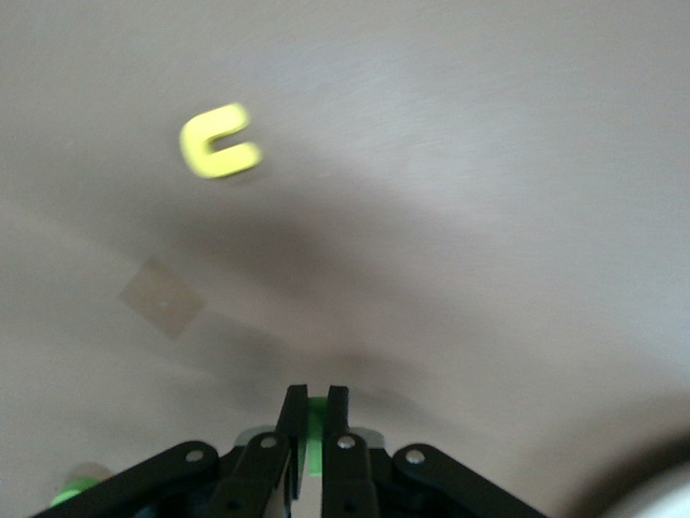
the point at [569, 289] depth: 178 millimeters
estimated 3D distance, the point at [601, 431] to the point at [569, 289]: 70 millimeters
the point at [258, 267] depth value: 174 millimeters
depth of the point at [126, 72]: 159 millimeters
est. distance the point at [258, 267] to the point at [311, 286]: 23 millimeters
the point at [342, 294] camera distance: 177 millimeters
sensor-to-point at [575, 227] distance: 173 millimeters
